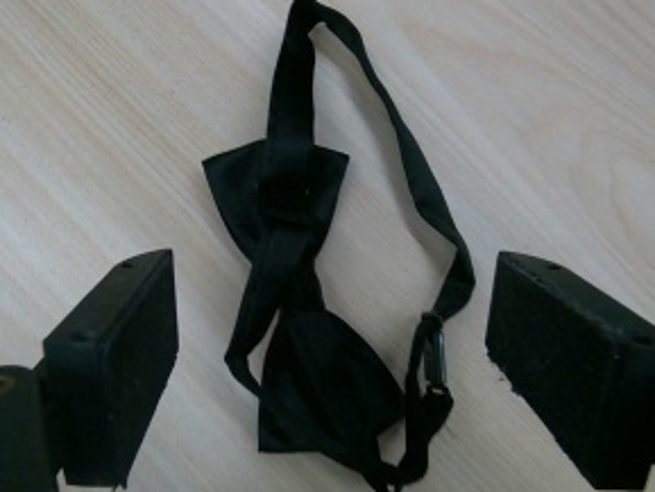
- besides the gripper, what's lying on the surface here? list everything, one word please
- bowtie
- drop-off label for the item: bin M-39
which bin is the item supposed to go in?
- bin M-39
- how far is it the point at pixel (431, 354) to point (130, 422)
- ~10.1 centimeters.
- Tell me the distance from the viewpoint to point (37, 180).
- ~16.3 centimeters.
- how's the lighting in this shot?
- a bit dim, but usable
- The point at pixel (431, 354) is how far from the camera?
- ~15.3 centimeters.
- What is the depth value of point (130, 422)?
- ~7.3 centimeters.
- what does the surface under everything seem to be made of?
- it looks like pale wood or a wood-effect laminate.
